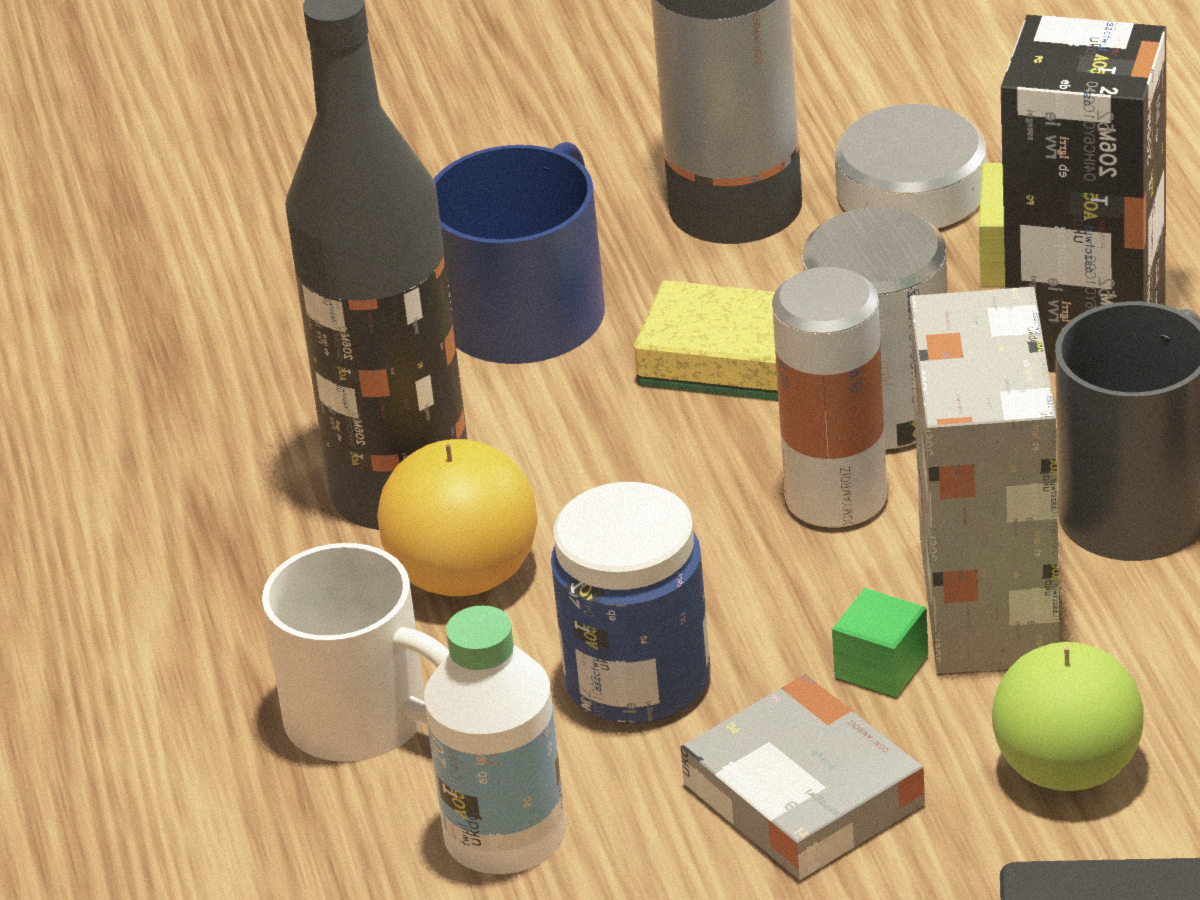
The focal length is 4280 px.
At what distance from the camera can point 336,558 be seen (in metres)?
2.099

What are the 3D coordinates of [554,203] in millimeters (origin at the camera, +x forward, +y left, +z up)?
(2362, 25, 136)

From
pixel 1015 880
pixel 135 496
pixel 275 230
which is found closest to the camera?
pixel 1015 880

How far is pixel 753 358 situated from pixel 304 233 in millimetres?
280

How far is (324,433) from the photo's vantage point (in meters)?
2.211

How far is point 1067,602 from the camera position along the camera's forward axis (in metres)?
2.140

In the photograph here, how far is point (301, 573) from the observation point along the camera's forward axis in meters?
2.097

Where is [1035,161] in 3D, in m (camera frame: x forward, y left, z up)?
(2.202, -0.224, 0.148)

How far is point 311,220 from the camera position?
6.940ft

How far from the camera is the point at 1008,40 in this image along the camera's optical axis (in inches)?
99.85

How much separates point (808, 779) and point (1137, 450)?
24.8 centimetres

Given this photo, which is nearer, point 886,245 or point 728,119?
point 886,245

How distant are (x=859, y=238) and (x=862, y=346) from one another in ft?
0.322

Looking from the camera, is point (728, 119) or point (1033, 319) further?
point (728, 119)

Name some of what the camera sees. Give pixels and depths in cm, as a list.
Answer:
- mug [1129, 430]: 210.9 cm

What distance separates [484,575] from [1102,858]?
0.352m

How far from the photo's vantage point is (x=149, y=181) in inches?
98.13

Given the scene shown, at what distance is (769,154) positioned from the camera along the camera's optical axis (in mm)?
2369
